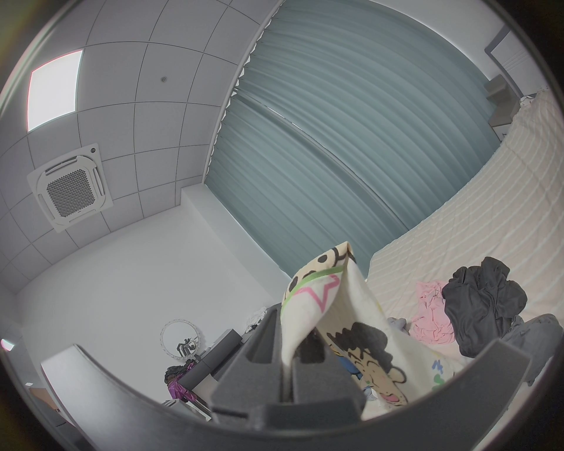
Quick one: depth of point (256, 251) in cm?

~230 cm

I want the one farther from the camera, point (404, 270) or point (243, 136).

point (243, 136)

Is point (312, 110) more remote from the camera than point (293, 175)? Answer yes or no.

no

